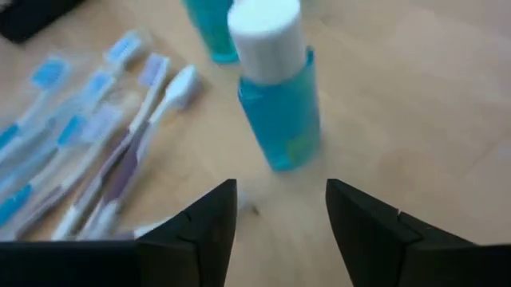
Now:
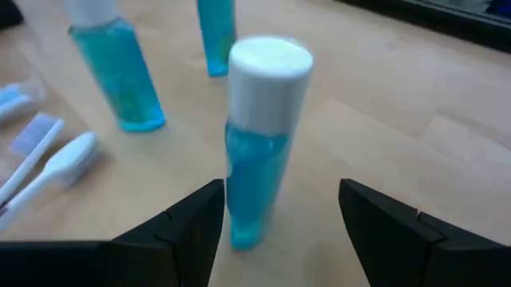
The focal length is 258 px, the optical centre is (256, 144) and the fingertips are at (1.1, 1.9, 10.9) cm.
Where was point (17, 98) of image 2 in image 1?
[133, 43]
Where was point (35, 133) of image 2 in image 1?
[152, 69]
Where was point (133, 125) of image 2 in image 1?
[222, 53]
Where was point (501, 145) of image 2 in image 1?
out of view
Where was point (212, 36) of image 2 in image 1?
out of view
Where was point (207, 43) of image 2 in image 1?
out of view
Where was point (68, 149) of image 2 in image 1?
[177, 80]
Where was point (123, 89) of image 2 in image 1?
[213, 25]
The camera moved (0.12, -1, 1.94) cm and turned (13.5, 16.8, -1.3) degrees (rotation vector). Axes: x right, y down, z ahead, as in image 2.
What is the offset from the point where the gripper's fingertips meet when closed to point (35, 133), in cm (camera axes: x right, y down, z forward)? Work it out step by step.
Same point in image 1: (152, 69)
Lens distortion: small, but the shift is too small to rely on once the turn is undone
Estimated depth ≈ 15.9 cm
Right of the camera ≈ -13.8 cm
Down from the camera ≈ -0.7 cm
From the fingertips = (right, down, depth) - fingertips = (-13.8, -0.7, 15.9) - (1.1, 1.9, 10.9) = (-14.9, -2.6, 5.0) cm
Between the fingers? no
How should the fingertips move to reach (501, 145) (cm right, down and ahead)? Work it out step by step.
Same point in image 1: out of view, so can't triangulate
Estimated depth ≈ 16.2 cm
Right of the camera = (x - centre x) × depth / focal length = (501 - 256) × 16.2 / 258 = 15.4 cm
Down from the camera = (y - centre y) × depth / focal length = (145 - 144) × 16.2 / 258 = 0.1 cm
From the fingertips = (right, down, depth) - fingertips = (15.4, 0.1, 16.2) - (1.1, 1.9, 10.9) = (14.3, -1.8, 5.3) cm
Between the fingers? no
